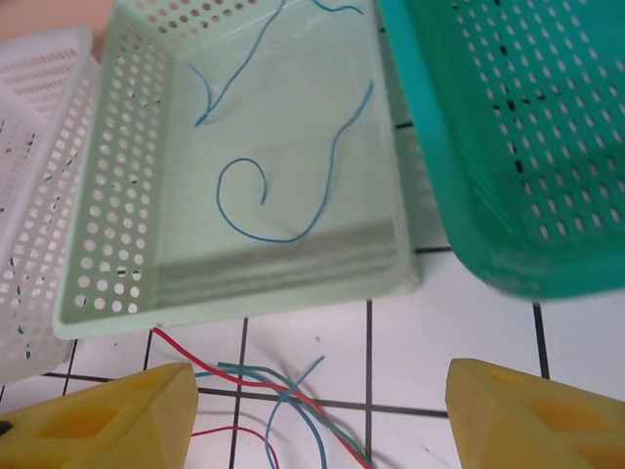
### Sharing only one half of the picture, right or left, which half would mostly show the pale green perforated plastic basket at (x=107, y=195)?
left

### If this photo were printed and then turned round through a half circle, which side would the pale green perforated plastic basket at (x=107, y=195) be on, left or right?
right

